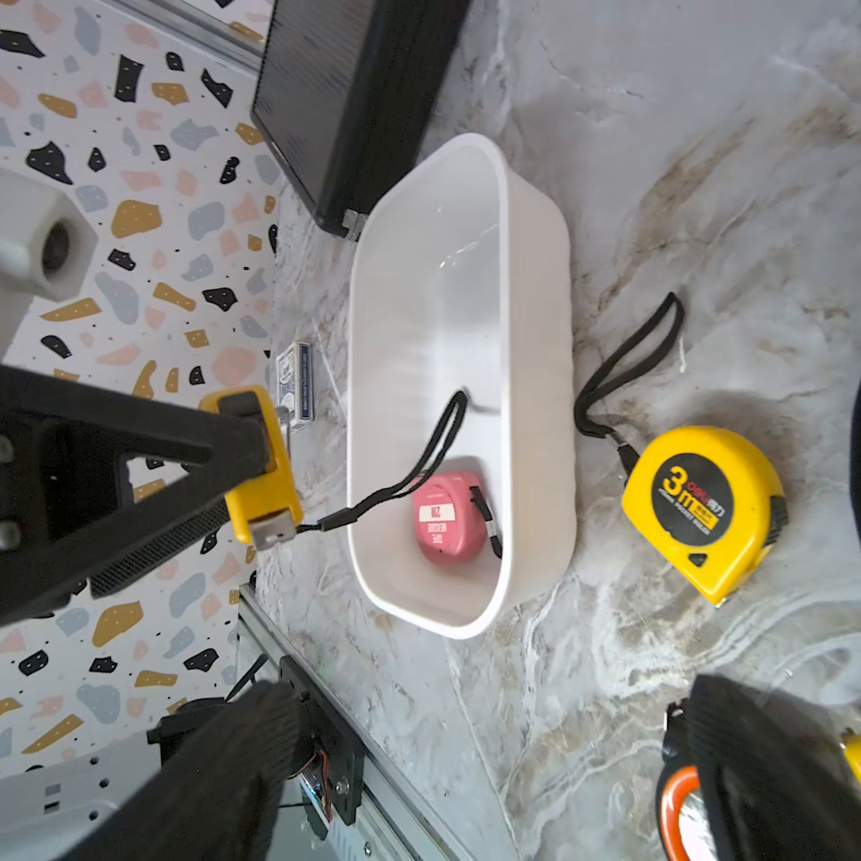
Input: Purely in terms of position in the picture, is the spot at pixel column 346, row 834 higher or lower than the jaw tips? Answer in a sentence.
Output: In the picture, the spot at pixel column 346, row 834 appears lower than the jaw tips.
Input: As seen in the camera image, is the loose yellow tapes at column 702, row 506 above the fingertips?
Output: Yes.
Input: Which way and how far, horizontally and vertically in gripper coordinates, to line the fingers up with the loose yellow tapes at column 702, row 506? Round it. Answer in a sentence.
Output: The sideways and vertical offset from the gripper's axis to the loose yellow tapes at column 702, row 506 is 0.08 metres right and 0.02 metres down.
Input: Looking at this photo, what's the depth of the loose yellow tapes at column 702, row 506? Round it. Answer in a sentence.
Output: The camera is separated from the loose yellow tapes at column 702, row 506 by 0.19 metres.
